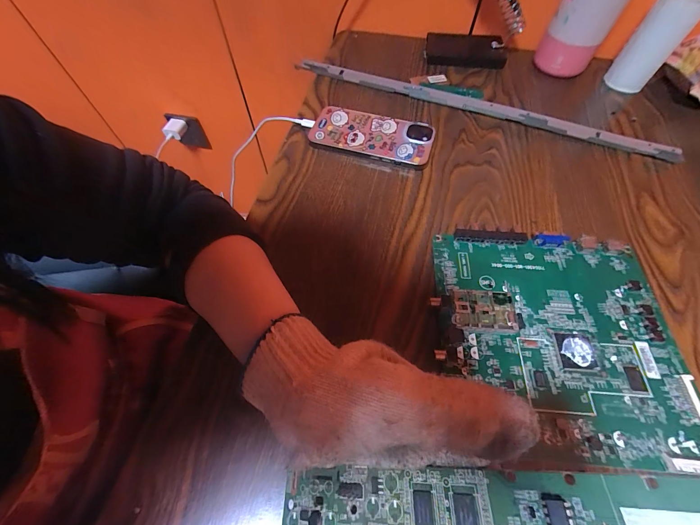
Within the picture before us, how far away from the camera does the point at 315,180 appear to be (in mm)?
337

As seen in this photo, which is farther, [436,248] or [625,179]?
[625,179]

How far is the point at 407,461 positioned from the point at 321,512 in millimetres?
57

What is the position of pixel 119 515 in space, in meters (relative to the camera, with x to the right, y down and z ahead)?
(-0.150, 0.164, 0.194)

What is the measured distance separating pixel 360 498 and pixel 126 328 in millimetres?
360

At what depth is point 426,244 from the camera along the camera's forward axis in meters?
0.292

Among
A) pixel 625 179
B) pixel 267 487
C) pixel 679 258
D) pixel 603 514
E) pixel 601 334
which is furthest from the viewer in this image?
pixel 625 179

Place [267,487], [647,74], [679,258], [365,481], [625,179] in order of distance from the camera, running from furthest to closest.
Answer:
[647,74]
[625,179]
[679,258]
[267,487]
[365,481]

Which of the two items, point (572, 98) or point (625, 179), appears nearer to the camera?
point (625, 179)

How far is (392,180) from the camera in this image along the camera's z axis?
1.094 ft

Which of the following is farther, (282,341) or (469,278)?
(469,278)

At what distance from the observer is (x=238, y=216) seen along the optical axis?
274 millimetres

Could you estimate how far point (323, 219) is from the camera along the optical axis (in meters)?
0.313

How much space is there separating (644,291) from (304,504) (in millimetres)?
319

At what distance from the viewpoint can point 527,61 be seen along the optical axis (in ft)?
1.456

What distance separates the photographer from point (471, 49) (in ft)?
1.409

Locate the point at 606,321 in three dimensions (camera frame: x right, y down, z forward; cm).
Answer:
(21.7, 5.0, 25.2)

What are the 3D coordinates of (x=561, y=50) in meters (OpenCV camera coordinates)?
(0.272, -0.274, 0.386)

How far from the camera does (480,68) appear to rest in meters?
0.423

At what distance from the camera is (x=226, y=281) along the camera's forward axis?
0.224m

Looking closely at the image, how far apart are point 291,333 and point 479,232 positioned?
0.680ft

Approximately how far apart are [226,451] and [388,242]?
215 millimetres

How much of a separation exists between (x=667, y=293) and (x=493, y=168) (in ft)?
0.644
